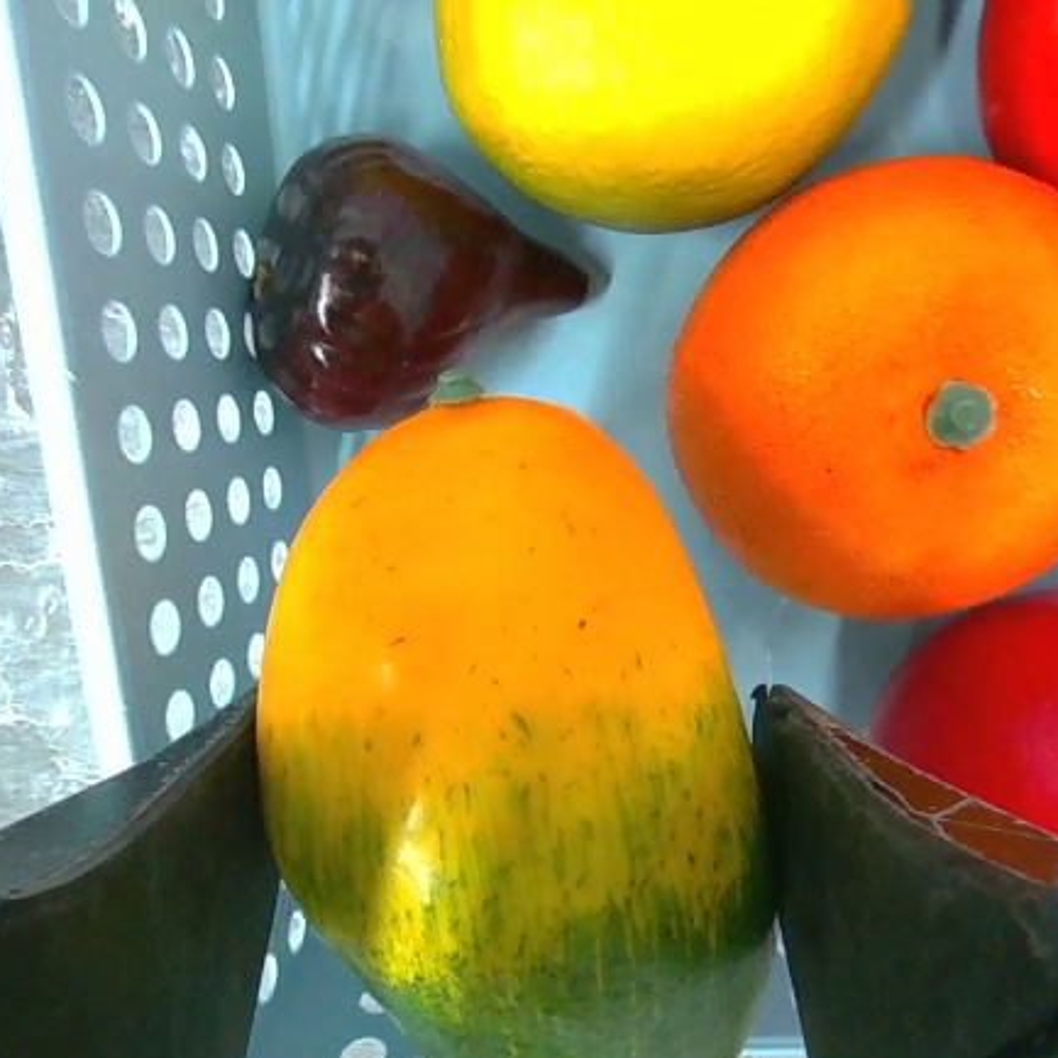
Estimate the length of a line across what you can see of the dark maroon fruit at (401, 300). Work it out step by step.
Physical span ≈ 4.7 cm
Opposite edges: (327, 424), (468, 189)
Span in the image = √((468 - 327)² + (424 - 189)²) = 274 px
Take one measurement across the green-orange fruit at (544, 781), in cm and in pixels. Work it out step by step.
Physical span ≈ 5.8 cm
Opposite edges: (278, 858), (743, 725)
Span in the image = √((743 - 278)² + (858 - 725)²) = 484 px
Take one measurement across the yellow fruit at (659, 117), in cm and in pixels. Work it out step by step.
Physical span ≈ 6.2 cm
Opposite edges: (458, 117), (856, 117)
Span in the image = 856 - 458 = 398 px
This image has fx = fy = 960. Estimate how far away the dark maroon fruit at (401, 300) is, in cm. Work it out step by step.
Distance = focal length × physical span / span in the image = 960 × 4.7 / 274 = 16.5 cm
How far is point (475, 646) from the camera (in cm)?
10.2
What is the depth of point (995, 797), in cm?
15.7
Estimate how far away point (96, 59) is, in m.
0.132
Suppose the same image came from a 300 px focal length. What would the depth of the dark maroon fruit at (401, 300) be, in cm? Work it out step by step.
Distance = focal length × physical span / span in the image = 300 × 4.7 / 274 = 5.1 cm
